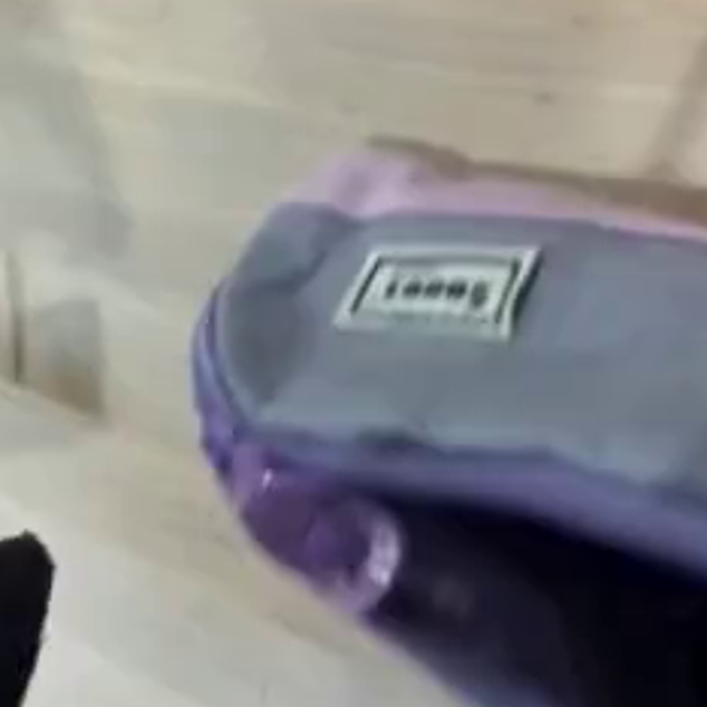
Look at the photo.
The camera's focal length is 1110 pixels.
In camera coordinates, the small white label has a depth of 229 millimetres.
